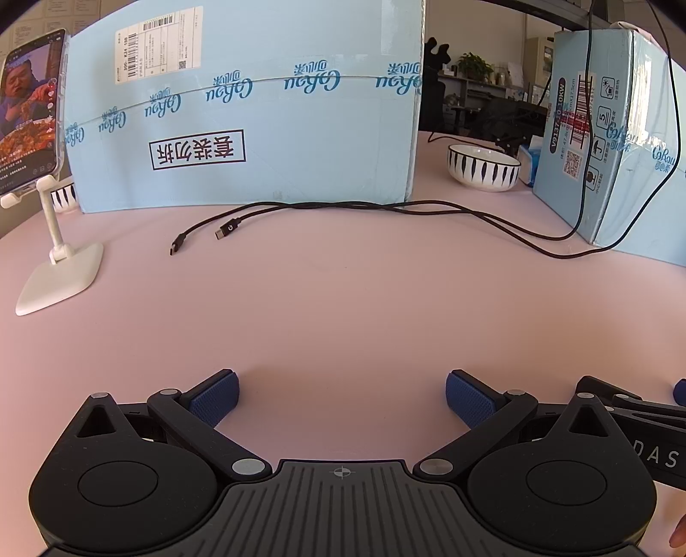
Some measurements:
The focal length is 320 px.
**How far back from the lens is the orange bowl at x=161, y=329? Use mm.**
I can't answer that: there isn't an orange bowl in the photo.

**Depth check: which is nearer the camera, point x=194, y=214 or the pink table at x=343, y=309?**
The pink table at x=343, y=309.

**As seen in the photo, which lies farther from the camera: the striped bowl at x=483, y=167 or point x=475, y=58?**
Point x=475, y=58.

